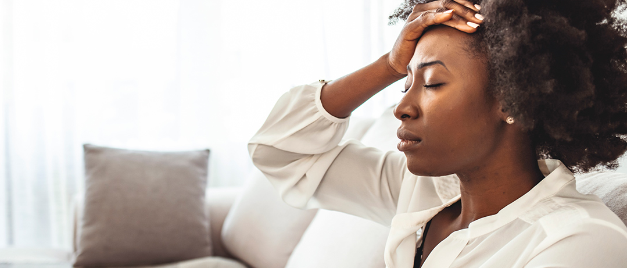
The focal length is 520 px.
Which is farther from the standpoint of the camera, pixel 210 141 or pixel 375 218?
pixel 210 141

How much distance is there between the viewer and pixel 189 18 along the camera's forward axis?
2586 millimetres

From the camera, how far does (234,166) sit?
8.98 ft

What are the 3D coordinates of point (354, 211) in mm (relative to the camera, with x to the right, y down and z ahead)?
(93, 178, 1195)

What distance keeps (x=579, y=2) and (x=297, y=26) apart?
2.02 m

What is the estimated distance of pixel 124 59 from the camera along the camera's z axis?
2.57 meters

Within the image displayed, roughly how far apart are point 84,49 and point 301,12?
107 cm

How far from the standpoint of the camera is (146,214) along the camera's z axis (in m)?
1.96

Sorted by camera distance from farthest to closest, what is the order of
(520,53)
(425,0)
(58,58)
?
(58,58) → (425,0) → (520,53)

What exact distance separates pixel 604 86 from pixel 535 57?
0.46ft

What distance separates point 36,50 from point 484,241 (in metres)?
2.34

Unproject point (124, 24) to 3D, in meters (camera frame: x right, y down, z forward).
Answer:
(-0.92, -0.53, 2.54)

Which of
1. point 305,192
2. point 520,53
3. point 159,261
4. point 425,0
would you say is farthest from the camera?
point 159,261

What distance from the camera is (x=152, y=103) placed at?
2607mm

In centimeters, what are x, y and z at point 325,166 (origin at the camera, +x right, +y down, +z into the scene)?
(3, 7, 117)

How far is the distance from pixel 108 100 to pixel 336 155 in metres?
1.76

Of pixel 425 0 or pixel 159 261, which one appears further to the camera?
pixel 159 261

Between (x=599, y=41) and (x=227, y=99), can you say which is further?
(x=227, y=99)

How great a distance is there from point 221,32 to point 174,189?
37.2 inches

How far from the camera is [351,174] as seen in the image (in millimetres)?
1160

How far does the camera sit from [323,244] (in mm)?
1415

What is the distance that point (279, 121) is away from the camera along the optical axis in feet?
3.89

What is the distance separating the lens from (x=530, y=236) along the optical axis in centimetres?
76
